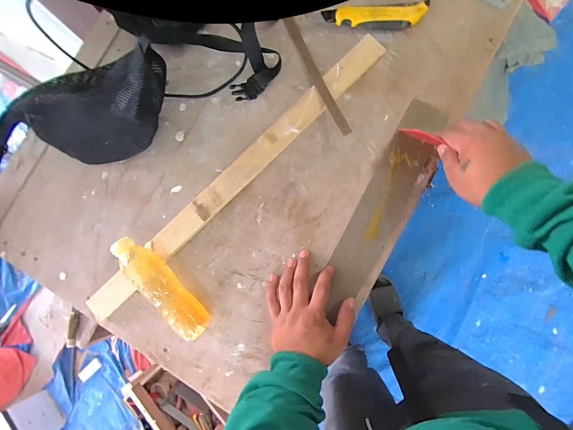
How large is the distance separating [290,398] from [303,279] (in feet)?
0.471

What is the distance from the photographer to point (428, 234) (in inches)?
44.06

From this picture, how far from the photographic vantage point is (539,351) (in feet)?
3.459

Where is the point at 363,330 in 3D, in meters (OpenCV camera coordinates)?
(0.300, 0.450, 1.117)

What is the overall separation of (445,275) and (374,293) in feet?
0.955

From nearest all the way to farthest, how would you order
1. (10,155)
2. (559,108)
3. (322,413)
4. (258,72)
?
1. (322,413)
2. (258,72)
3. (10,155)
4. (559,108)

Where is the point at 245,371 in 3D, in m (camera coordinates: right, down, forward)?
(-0.061, 0.236, 0.434)

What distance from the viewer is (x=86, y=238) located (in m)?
0.489

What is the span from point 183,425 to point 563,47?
213.7cm

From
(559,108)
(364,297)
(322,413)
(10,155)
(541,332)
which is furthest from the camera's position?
(559,108)

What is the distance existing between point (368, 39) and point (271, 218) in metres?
0.327

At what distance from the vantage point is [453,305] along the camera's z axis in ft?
3.628

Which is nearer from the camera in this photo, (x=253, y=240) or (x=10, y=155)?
(x=253, y=240)

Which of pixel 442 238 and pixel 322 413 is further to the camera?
pixel 442 238

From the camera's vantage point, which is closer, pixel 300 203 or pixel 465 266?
pixel 300 203

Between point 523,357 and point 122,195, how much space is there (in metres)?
1.405

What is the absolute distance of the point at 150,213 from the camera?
48.7 centimetres

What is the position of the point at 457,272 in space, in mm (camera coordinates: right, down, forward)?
(663, 222, 1115)

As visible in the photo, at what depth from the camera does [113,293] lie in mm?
458

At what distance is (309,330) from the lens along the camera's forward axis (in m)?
0.382

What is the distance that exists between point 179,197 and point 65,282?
0.238 meters

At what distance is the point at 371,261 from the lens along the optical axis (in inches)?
17.21

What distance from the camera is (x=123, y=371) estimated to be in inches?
47.19
